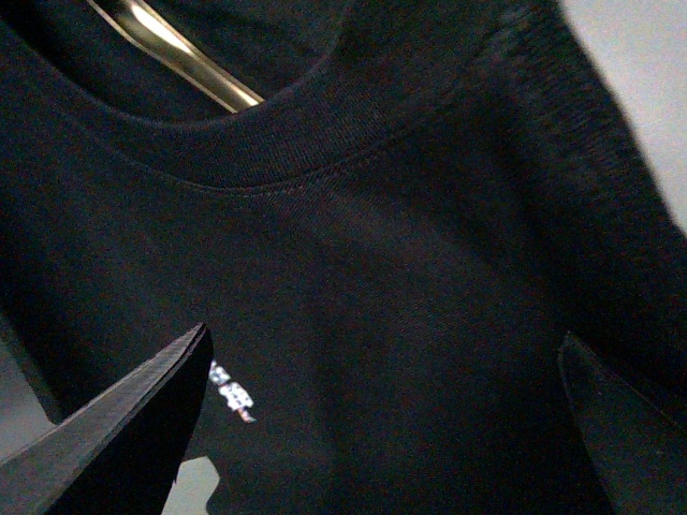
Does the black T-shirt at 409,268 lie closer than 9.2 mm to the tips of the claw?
no
